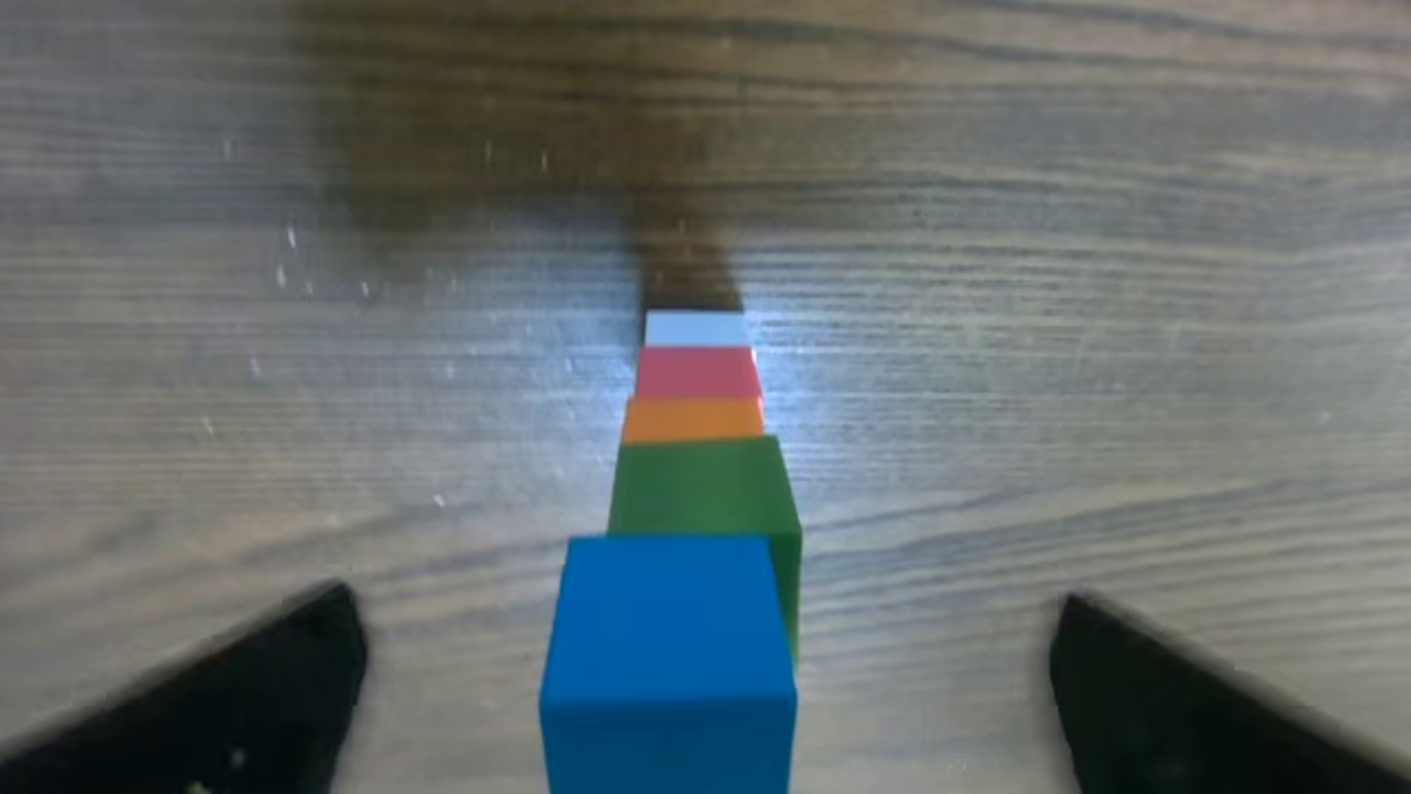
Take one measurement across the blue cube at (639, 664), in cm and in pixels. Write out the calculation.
Actual size ≈ 2.5 cm
Opposite edges: (547, 664), (790, 664)
Size in pixels = 790 - 547 = 243 px
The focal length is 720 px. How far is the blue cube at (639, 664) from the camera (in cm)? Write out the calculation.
Depth = focal length · actual size / size in pixels = 720 · 2.5 / 243 = 7.4 cm
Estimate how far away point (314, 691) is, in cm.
8.8
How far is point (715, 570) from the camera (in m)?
0.087
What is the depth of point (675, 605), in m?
0.082
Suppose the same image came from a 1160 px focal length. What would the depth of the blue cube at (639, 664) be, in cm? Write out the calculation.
Depth = focal length · actual size / size in pixels = 1160 · 2.5 / 243 = 11.9 cm
